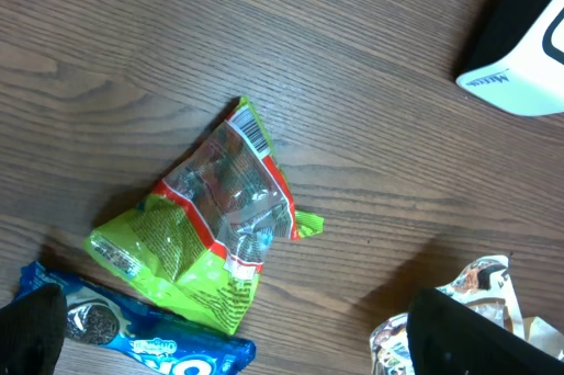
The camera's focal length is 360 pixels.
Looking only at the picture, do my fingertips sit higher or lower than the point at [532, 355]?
Higher
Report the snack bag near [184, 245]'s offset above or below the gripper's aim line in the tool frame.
8.7 cm down
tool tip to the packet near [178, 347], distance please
Approximately 20.3 cm
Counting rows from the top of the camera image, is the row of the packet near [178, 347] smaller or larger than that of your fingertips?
Larger
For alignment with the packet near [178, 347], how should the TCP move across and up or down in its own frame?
4.1 cm left, then 16.2 cm down
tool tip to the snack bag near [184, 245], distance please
Approximately 17.1 cm
